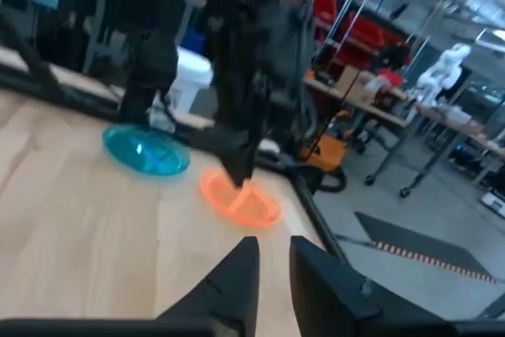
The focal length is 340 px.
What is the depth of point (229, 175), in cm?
46.3
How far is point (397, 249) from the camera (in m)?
2.75
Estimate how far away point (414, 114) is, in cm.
346.1
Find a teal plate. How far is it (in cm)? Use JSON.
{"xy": [143, 148], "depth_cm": 59.1}
